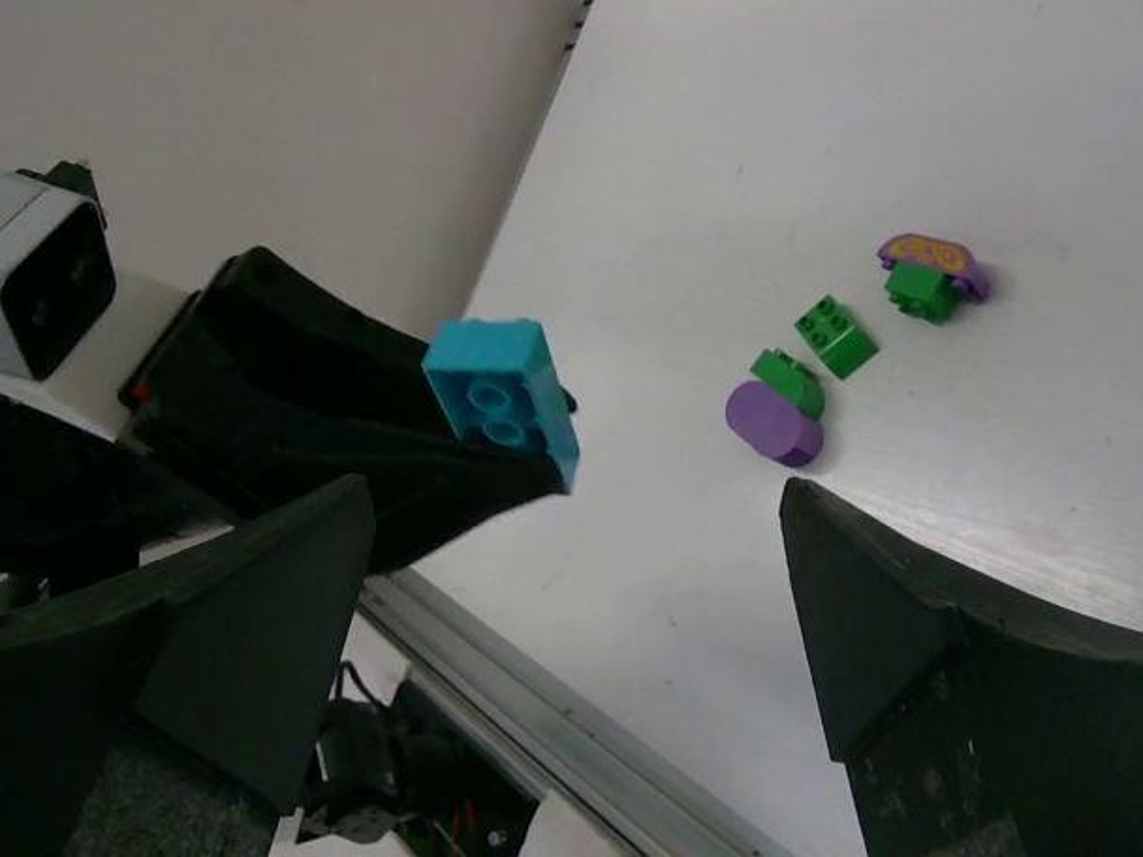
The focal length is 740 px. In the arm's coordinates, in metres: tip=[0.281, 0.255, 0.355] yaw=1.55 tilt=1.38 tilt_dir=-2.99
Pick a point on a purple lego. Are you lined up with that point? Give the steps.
Purple lego: at (764, 420)
Where the gripper would land if it went straight down: (1029, 652)
Error right in the picture ≈ -0.117 m
Error up in the picture ≈ 0.152 m
Picture right, in the arm's axes = (cos(yaw), sin(yaw)) = (cos(1.55), sin(1.55)) = (0.021, 1.000)
Picture up, in the arm's axes = (-sin(yaw), cos(yaw)) = (-1.000, 0.021)
Move = error right * picture right + error up * picture up = -0.117 * (0.021, 1.000) + 0.152 * (-1.000, 0.021) = (-0.154, -0.114) m
Goal = tip + move = (0.281, 0.255) + (-0.154, -0.114) = (0.127, 0.141) m
Distance to move = sqrt((-0.154)^2 + (-0.114)^2) = 0.192 m
Lined up (within 0.02 m)? 0.192 >= 0.02, so no
